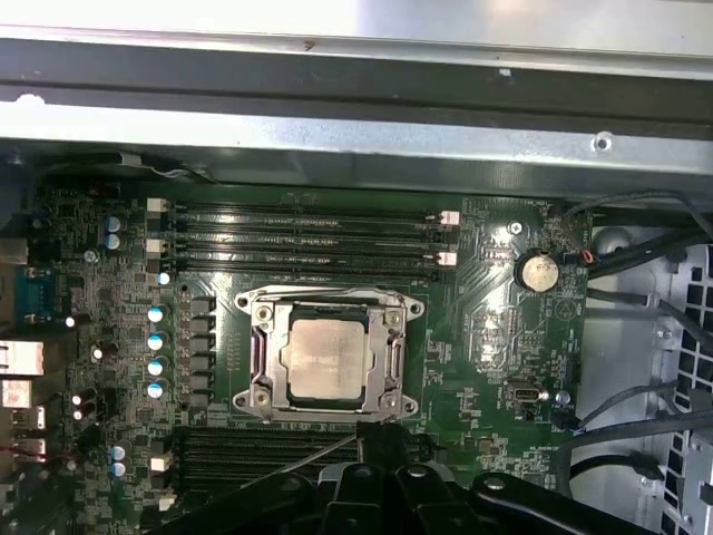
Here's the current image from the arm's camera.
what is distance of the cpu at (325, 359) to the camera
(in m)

The camera is 0.239 meters from the cpu at (325, 359).

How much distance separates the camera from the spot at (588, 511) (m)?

0.098 meters.

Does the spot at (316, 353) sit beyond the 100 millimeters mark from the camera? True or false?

true

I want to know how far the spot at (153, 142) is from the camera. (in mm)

The depth is 89 millimeters.

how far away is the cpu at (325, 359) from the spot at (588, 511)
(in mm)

Roughly 157 millimeters in a straight line.

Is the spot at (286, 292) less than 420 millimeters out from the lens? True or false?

true

